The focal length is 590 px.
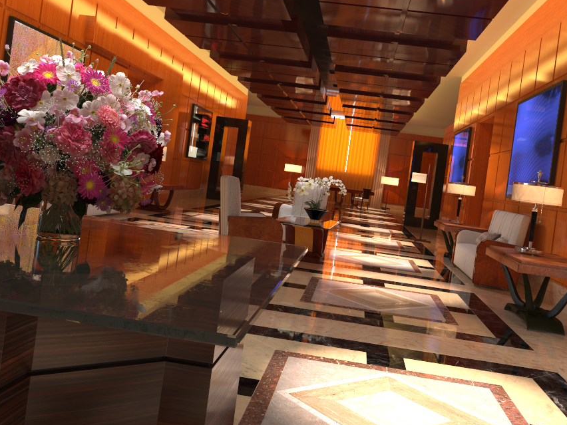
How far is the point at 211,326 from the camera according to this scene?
3.95ft

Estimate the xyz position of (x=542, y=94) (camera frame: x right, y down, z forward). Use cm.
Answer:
(338, -154, 750)

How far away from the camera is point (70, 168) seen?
6.08 ft

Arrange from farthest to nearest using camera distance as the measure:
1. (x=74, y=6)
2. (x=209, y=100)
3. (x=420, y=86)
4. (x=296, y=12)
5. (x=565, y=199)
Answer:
(x=209, y=100) → (x=420, y=86) → (x=296, y=12) → (x=74, y=6) → (x=565, y=199)

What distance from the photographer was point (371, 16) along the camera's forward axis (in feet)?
25.2

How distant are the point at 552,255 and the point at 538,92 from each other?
10.2ft

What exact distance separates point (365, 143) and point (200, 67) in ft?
45.7

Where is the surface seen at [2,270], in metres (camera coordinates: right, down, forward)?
(-0.68, 0.14, 1.47)

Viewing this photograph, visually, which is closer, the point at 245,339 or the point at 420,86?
the point at 245,339

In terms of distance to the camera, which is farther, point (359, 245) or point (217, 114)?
point (217, 114)

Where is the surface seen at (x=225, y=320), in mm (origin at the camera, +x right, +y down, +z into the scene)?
(-122, 226, 1262)

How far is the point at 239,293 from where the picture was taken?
1541 mm

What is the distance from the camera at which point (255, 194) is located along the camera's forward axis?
25055 mm

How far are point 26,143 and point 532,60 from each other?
8163 millimetres

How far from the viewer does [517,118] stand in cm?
865

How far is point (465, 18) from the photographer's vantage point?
716 centimetres

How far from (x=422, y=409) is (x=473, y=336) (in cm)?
183

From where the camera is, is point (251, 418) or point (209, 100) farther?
point (209, 100)

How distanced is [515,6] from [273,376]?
817 cm

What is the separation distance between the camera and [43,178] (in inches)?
71.9

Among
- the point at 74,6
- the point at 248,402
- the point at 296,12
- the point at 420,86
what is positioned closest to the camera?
the point at 248,402

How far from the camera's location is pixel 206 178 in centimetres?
1822

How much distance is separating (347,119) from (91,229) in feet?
63.1
